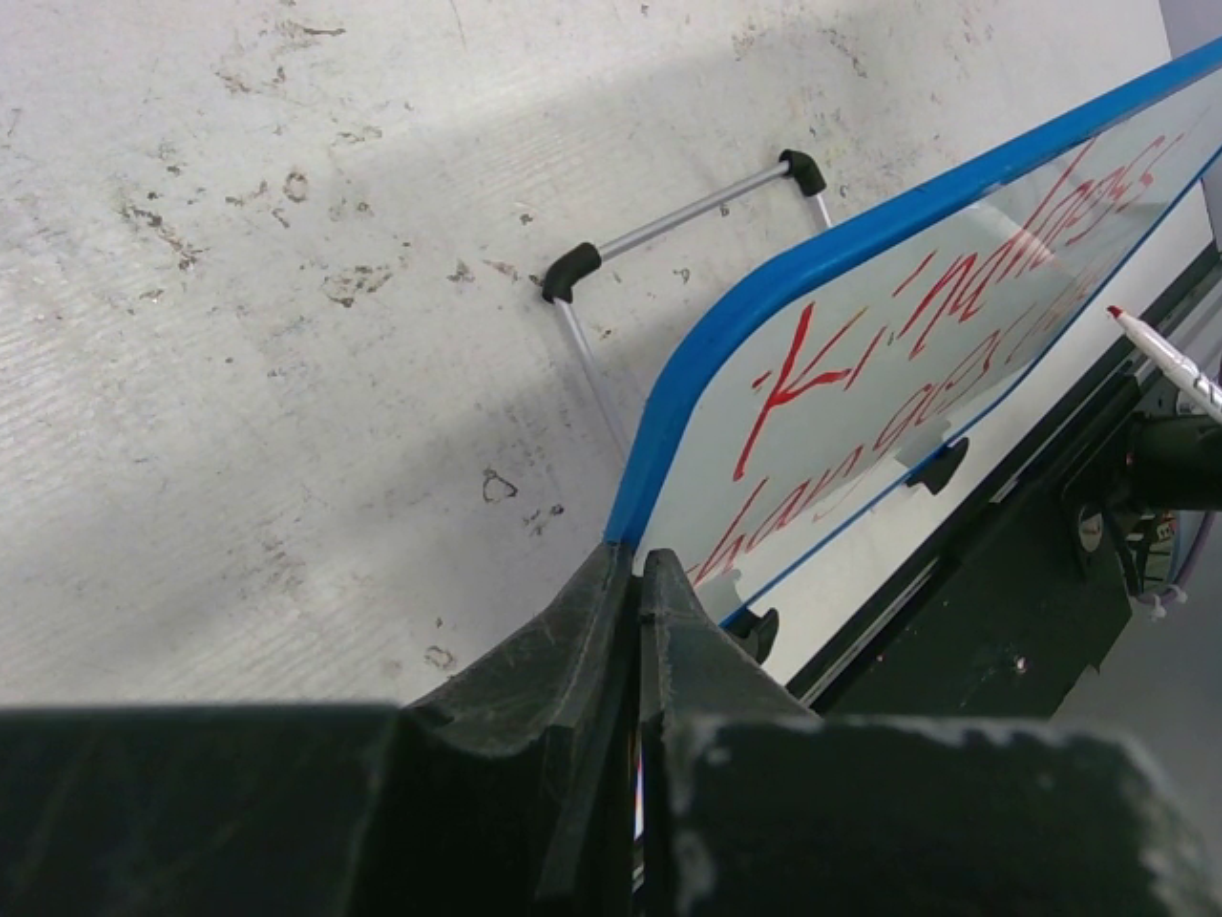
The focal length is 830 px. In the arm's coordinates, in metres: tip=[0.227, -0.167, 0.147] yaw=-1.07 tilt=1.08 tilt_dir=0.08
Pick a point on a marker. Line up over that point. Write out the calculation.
Marker: pixel (1209, 405)
Where the gripper would land: (385, 536)
Offset right in the picture ≈ 0.284 m
Offset up in the picture ≈ 0.053 m
Picture right, in the arm's axes = (cos(yaw), sin(yaw)) = (cos(-1.07), sin(-1.07)) = (0.480, -0.877)
Picture up, in the arm's axes = (-sin(yaw), cos(yaw)) = (0.877, 0.480)
Move = offset right · picture right + offset up · picture up = 0.284 · (0.480, -0.877) + 0.053 · (0.877, 0.480) = (0.183, -0.224) m
New position = tip + move = (0.227, -0.167) + (0.183, -0.224) = (0.410, -0.391) m
Distance to move = √(0.183² + (-0.224)²) = 0.289 m
Lined up to begin with (within 0.02 m)? 0.289 ≥ 0.02, so no
